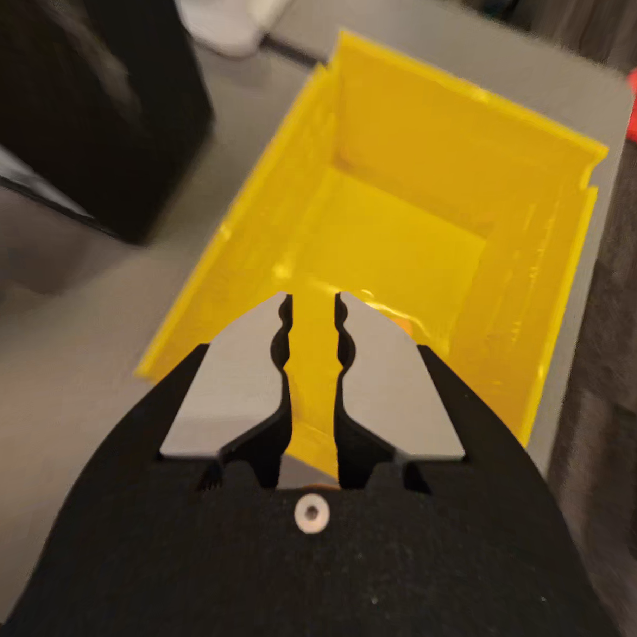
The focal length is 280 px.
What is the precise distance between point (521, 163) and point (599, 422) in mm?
1171

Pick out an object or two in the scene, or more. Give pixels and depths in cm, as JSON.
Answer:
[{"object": "pale grey tabletop", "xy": [69, 345], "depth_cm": 25.1}]

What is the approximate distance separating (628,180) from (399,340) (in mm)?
1720

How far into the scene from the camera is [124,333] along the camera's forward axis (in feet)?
0.84

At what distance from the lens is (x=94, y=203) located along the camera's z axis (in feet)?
0.68

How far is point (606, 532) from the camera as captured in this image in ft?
2.96

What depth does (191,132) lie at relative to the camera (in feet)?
0.88

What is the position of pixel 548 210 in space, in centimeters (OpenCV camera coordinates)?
(18.3, -8.6, 22.9)

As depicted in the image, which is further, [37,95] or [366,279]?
[366,279]

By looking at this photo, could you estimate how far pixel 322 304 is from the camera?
0.901 feet

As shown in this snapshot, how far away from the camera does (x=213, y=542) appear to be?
0.05m

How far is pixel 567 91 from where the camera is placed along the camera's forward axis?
34.8 cm

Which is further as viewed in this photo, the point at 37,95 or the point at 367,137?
the point at 367,137

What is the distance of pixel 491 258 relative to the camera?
0.904 ft

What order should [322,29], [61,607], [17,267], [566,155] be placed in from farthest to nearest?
1. [322,29]
2. [17,267]
3. [566,155]
4. [61,607]

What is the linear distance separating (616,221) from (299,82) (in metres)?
1.44

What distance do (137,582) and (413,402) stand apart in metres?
0.06

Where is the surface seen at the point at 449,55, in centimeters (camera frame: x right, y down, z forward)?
(15.8, -31.9, 34.5)
